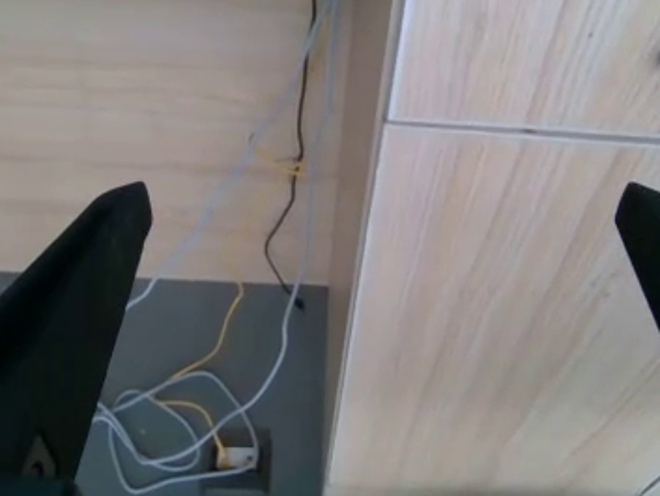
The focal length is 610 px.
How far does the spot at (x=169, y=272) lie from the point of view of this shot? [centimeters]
137.6 cm or so.

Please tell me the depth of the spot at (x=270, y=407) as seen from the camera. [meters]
Approximately 1.210 m.

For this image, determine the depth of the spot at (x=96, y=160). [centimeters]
115.1 cm.

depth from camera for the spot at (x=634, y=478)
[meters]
0.846 m or so.

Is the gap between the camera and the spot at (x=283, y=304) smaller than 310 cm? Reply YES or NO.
YES

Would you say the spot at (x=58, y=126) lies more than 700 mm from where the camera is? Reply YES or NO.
YES

